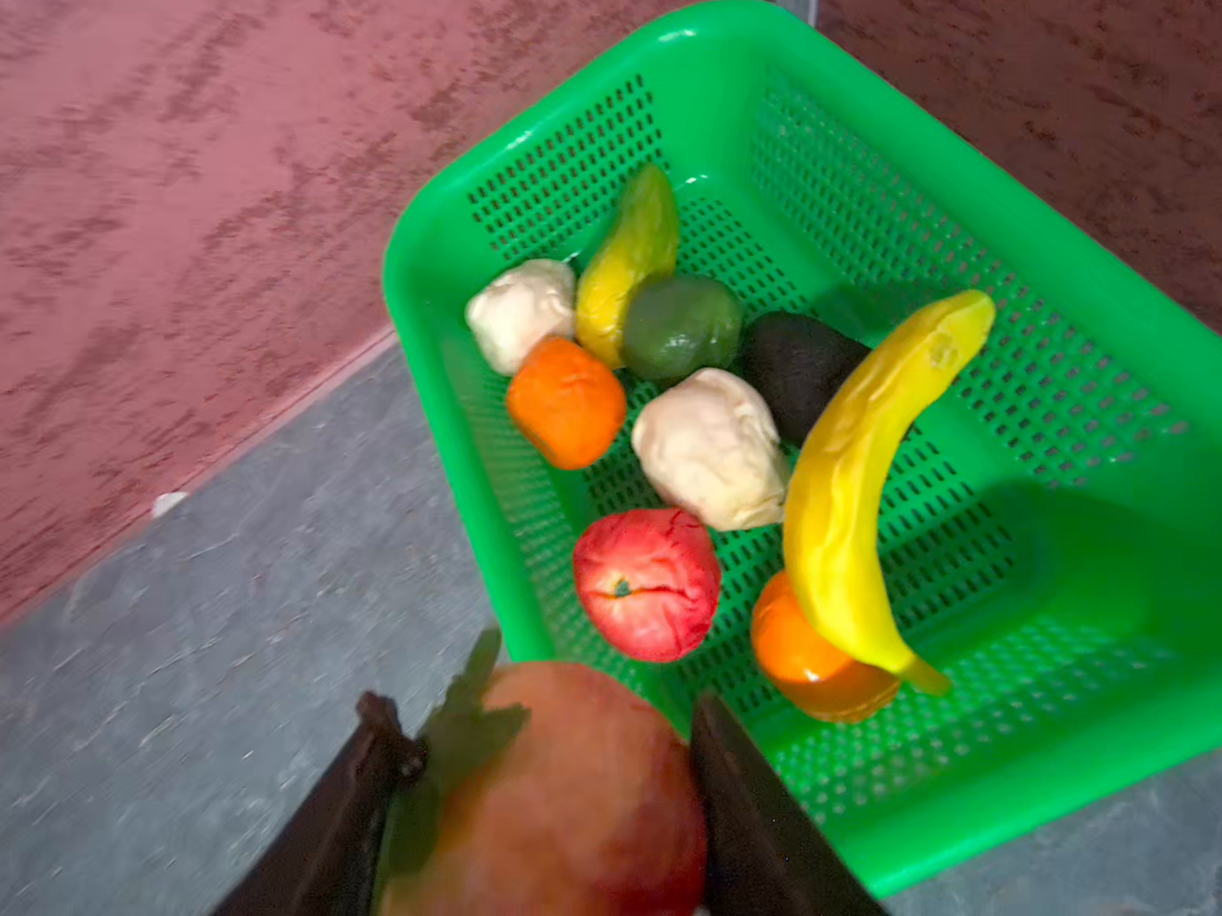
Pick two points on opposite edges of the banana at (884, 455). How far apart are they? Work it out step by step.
Physical size ≈ 13.1 cm
Opposite edges: (860, 660), (900, 325)
Size in pixels = √((900 − 860)² + (660 − 325)²) = 337 px
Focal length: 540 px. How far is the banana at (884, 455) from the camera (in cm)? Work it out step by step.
Distance from the camera = focal length × physical size ÷ size in pixels = 540 × 13.1 ÷ 337 = 21.0 cm
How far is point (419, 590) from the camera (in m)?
0.355
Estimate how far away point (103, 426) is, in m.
0.409
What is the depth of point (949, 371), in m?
0.218
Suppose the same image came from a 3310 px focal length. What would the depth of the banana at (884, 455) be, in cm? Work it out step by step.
Distance from the camera = focal length × physical size ÷ size in pixels = 3310 × 13.1 ÷ 337 = 128.7 cm
